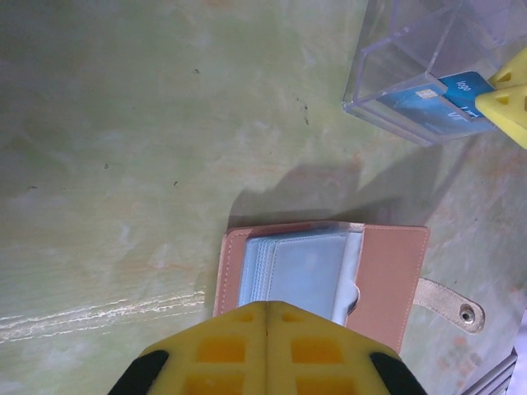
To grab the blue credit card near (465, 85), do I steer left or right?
Right.

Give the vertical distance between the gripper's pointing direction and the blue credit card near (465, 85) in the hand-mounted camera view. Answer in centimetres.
Up by 4.1 centimetres.

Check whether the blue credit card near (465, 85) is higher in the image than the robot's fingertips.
Yes.

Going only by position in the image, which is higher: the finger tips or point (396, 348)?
The finger tips.

